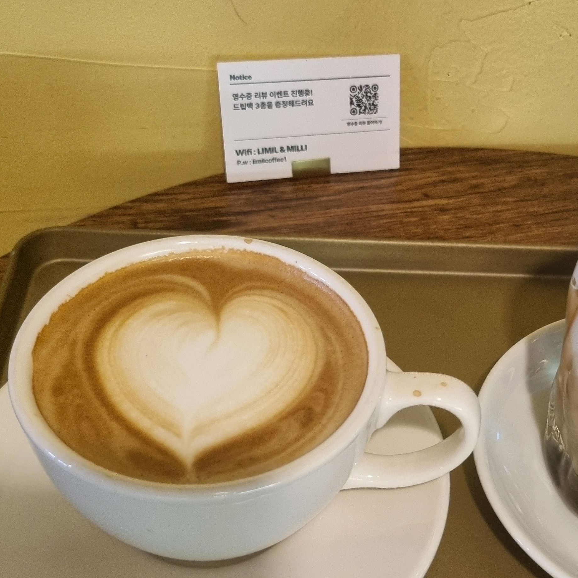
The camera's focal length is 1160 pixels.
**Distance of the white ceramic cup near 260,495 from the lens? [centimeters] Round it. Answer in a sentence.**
In camera coordinates, the white ceramic cup near 260,495 has a depth of 29cm.

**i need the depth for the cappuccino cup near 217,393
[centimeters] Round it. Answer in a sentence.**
The estimated depth of the cappuccino cup near 217,393 from the camera is 32cm.

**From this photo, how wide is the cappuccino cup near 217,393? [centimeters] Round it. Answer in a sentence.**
The physical width of the cappuccino cup near 217,393 comes out to 9cm.

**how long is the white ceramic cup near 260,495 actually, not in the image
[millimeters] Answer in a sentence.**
Taking its longest dimension, the white ceramic cup near 260,495 measures about 118mm.

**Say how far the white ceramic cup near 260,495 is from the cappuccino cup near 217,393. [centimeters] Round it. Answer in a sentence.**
The direct distance between the white ceramic cup near 260,495 and the cappuccino cup near 217,393 works out to 4cm.

